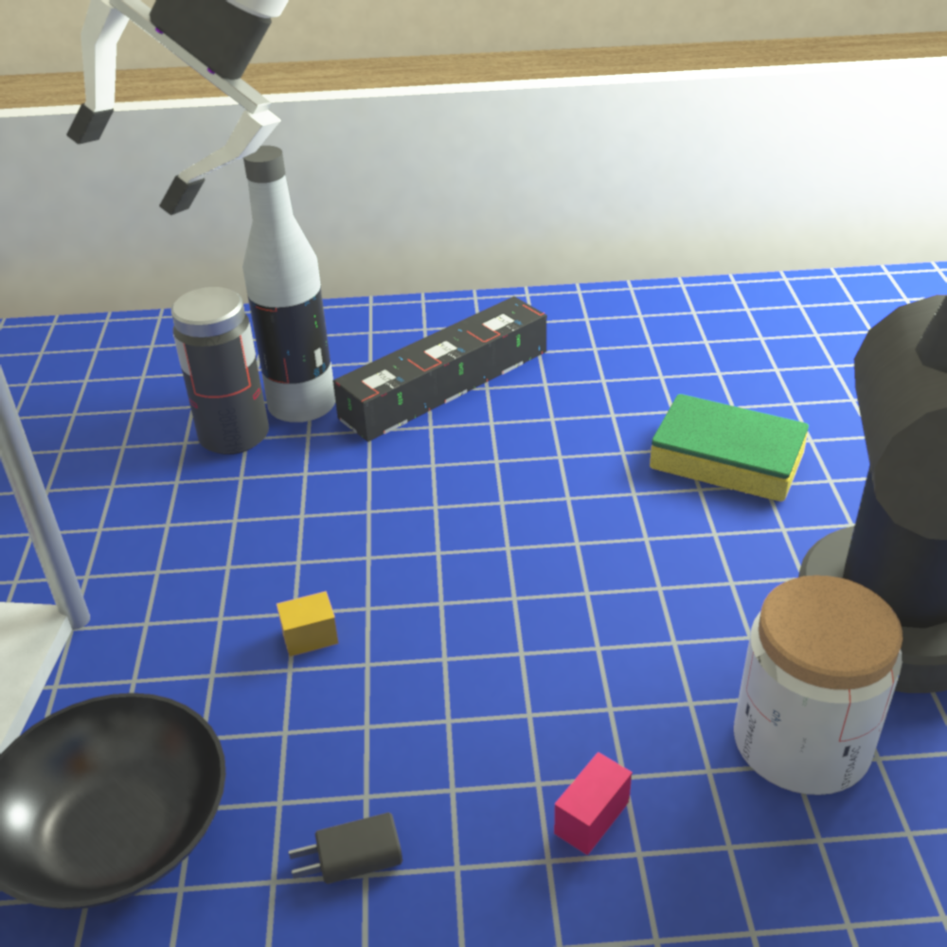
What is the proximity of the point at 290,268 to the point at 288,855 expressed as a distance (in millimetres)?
451

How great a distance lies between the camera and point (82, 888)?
63.2 cm

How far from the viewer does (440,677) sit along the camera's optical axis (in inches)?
29.60

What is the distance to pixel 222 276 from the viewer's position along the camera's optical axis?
1.186 meters

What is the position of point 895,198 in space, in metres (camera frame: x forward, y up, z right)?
(1.180, 0.288, 0.441)

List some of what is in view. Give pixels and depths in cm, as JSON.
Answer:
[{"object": "bottle", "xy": [285, 297], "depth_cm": 89.9}, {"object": "sponge", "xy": [729, 446], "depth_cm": 88.5}]

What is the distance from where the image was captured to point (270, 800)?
26.84 inches

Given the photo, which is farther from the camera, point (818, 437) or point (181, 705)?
point (818, 437)

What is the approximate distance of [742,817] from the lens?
0.663 meters

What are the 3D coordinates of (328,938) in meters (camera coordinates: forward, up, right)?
(0.613, -0.252, -0.079)

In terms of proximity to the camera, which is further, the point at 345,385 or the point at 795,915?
the point at 345,385

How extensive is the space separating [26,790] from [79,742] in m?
0.040

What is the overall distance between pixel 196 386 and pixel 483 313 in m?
0.273

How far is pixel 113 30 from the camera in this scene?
0.615 m

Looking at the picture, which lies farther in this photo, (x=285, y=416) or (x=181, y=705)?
(x=285, y=416)

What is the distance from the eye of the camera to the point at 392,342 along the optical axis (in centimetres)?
107.0

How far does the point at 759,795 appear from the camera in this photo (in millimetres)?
674

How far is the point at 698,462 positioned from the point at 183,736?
43.8 centimetres
